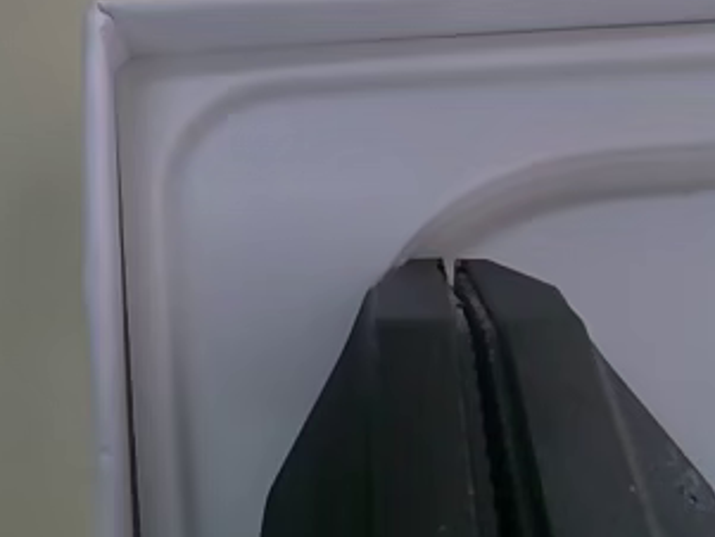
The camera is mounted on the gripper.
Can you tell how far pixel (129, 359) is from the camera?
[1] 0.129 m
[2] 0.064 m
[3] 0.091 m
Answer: [3] 0.091 m
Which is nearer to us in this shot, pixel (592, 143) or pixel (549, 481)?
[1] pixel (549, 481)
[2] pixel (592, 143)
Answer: [1] pixel (549, 481)
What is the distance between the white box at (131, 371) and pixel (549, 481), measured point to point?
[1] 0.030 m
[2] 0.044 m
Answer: [2] 0.044 m
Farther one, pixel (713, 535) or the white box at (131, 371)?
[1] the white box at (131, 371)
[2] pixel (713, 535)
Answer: [1] the white box at (131, 371)
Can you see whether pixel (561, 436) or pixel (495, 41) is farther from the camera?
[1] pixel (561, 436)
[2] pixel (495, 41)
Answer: [2] pixel (495, 41)
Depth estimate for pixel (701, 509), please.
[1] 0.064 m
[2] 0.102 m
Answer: [1] 0.064 m
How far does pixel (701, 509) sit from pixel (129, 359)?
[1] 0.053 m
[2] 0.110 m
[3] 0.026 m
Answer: [1] 0.053 m
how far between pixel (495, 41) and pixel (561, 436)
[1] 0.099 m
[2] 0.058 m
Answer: [2] 0.058 m
